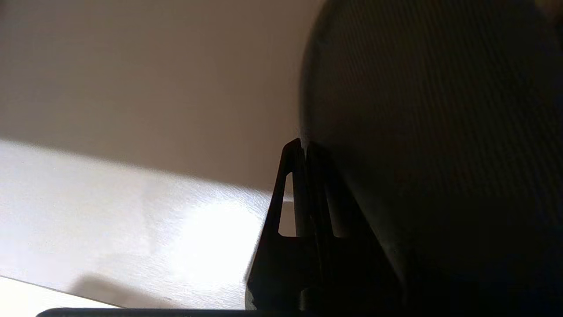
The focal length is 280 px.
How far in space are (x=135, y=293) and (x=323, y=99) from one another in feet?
0.407

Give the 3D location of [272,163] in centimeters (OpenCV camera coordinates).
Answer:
(-0.5, 0.2, 12.9)

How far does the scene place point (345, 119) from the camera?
117 millimetres

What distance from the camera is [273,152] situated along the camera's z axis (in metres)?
0.129

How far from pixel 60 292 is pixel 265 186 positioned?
0.115m

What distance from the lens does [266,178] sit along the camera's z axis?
128mm

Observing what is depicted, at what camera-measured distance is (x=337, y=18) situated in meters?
0.117

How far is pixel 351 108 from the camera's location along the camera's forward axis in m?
0.116

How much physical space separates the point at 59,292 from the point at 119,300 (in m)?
0.033

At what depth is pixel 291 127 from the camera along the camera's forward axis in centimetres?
12.8

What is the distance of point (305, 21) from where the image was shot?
0.132 m

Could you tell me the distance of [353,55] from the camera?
116 mm

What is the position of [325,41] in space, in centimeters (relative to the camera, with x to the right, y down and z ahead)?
(1.8, -5.0, 11.9)

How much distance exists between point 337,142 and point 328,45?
0.041 m

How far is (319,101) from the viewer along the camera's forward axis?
0.121 meters

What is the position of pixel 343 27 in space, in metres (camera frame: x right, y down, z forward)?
(0.025, -0.055, 0.117)
